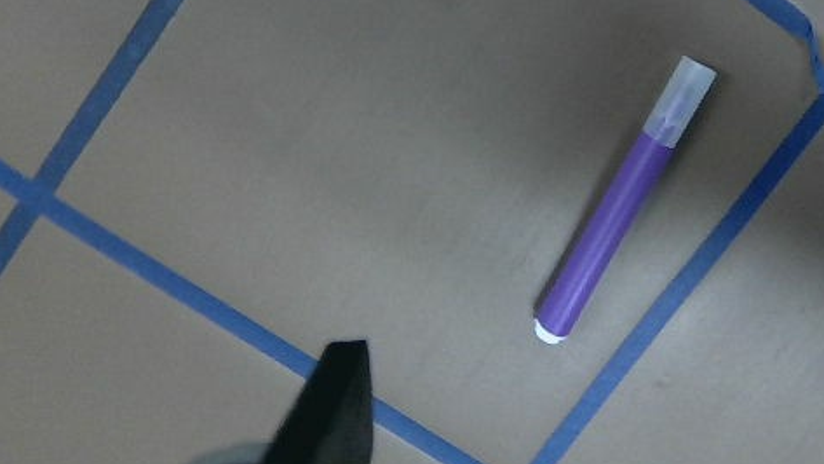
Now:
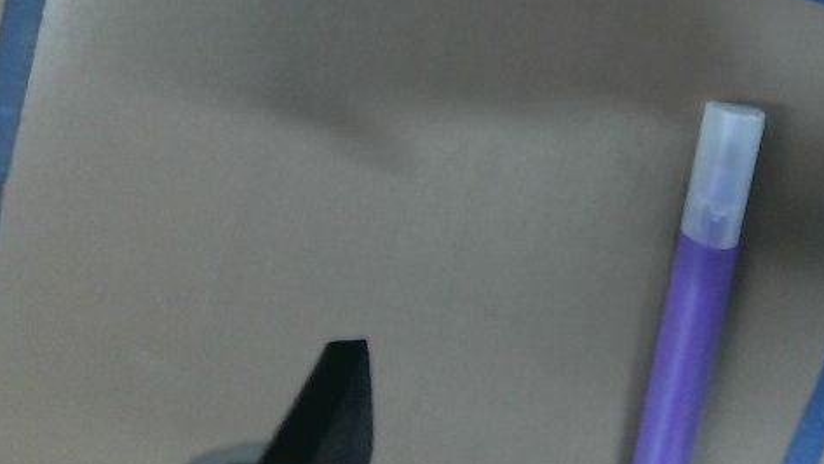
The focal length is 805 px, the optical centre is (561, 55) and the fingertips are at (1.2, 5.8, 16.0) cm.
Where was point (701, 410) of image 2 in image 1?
[617, 247]
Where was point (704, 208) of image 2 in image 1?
[662, 118]
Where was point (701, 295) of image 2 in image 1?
[643, 172]
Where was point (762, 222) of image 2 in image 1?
[691, 141]
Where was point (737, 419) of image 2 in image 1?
[640, 259]
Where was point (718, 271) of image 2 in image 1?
[658, 161]
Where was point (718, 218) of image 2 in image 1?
[669, 127]
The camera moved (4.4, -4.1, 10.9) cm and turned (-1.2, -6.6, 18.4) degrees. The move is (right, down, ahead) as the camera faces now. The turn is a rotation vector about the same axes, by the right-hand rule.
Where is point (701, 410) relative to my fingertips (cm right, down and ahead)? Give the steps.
Match in image 1: (617, 247)
Lens distortion: small
Corrected for the turn = (617, 247) rotated by (1.2, 6.6, -18.4) degrees = (766, 190)
Shift in y = 190 - 410 = -220 px
Pixels from centre = 190 - 55 = 135 px
Depth = (focal length * move down - pixels from centre * move ahead) / shift = (805 * (-4.1) - 135 * 10.9) / (-220) = (-3300.5 - 1471.5) / (-220) = -4772 / (-220) = 21.7 cm
Right of the camera = (x - centre x) * depth / focal length = (701 - 561) * 21.7 / 805 = 3.8 cm
Down from the camera = (y - centre y) * depth / focal length = (410 - 55) * 21.7 / 805 = 9.6 cm
From the fingertips = (right, down, depth) - fingertips = (3.8, 9.6, 21.7) - (1.2, 5.8, 16.0) = (2.6, 3.8, 5.7) cm
Is that point where the fingertips would close? no
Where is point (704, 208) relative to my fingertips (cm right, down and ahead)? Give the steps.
Match in image 1: (662, 118)
Lens distortion: small
Corrected for the turn = (662, 118) rotated by (1.2, 6.6, -18.4) degrees = (769, 52)
Shift in y = 52 - 208 = -156 px
Pixels from centre = 52 - 55 = -3 px
Depth = (focal length * move down - pixels from centre * move ahead) / shift = (805 * (-4.1) - (-3) * 10.9) / (-156) = (-3300.5 - (-32.7)) / (-156) = -3267.8 / (-156) = 20.9 cm
Right of the camera = (x - centre x) * depth / focal length = (704 - 561) * 20.9 / 805 = 3.7 cm
Down from the camera = (y - centre y) * depth / focal length = (208 - 55) * 20.9 / 805 = 4.0 cm
From the fingertips = (right, down, depth) - fingertips = (3.7, 4.0, 20.9) - (1.2, 5.8, 16.0) = (2.5, -1.8, 4.9) cm
Is that point where the fingertips would close? no
